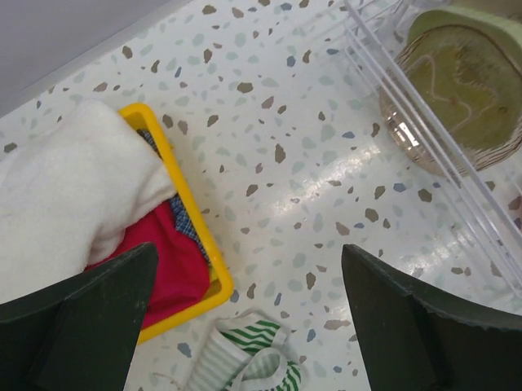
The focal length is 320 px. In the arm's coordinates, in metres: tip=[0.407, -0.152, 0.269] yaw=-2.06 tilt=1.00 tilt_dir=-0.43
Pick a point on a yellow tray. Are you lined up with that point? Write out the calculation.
Yellow tray: at (192, 212)
Spot straight below the gripper: (273, 249)
Error right in the image ≈ -0.086 m
Error up in the image ≈ 0.039 m
Image right, in the arm's axes = (cos(yaw), sin(yaw)) = (cos(-2.06), sin(-2.06)) = (-0.470, -0.883)
Image up, in the arm's axes = (-sin(yaw), cos(yaw)) = (0.883, -0.470)
Move = error right × image right + error up × image up = -0.086 × (-0.470, -0.883) + 0.039 × (0.883, -0.470) = (0.075, 0.058) m
New position = tip + move = (0.407, -0.152) + (0.075, 0.058) = (0.482, -0.094) m
Length of the move = √(0.075² + 0.058²) = 0.095 m
Lined up (within 0.02 m)? 0.095 ≥ 0.02, so no
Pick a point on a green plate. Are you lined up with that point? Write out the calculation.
Green plate: at (465, 81)
Spot straight below the gripper: (273, 249)
Error right in the image ≈ 0.196 m
Error up in the image ≈ 0.166 m
Image right, in the arm's axes = (cos(yaw), sin(yaw)) = (cos(-2.06), sin(-2.06)) = (-0.470, -0.883)
Image up, in the arm's axes = (-sin(yaw), cos(yaw)) = (0.883, -0.470)
Move = error right × image right + error up × image up = 0.196 × (-0.470, -0.883) + 0.166 × (0.883, -0.470) = (0.054, -0.251) m
New position = tip + move = (0.407, -0.152) + (0.054, -0.251) = (0.461, -0.403) m
Length of the move = √(0.054² + (-0.251)²) = 0.257 m
Lined up (within 0.02 m)? 0.257 ≥ 0.02, so no
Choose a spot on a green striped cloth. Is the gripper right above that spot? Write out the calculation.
Green striped cloth: at (245, 351)
Spot straight below the gripper: (273, 249)
Error right in the image ≈ -0.032 m
Error up in the image ≈ -0.120 m
Image right, in the arm's axes = (cos(yaw), sin(yaw)) = (cos(-2.06), sin(-2.06)) = (-0.470, -0.883)
Image up, in the arm's axes = (-sin(yaw), cos(yaw)) = (0.883, -0.470)
Move = error right × image right + error up × image up = -0.032 × (-0.470, -0.883) + (-0.120) × (0.883, -0.470) = (-0.091, 0.085) m
New position = tip + move = (0.407, -0.152) + (-0.091, 0.085) = (0.316, -0.067) m
Length of the move = √((-0.091)² + 0.085²) = 0.125 m
Lined up (within 0.02 m)? 0.125 ≥ 0.02, so no
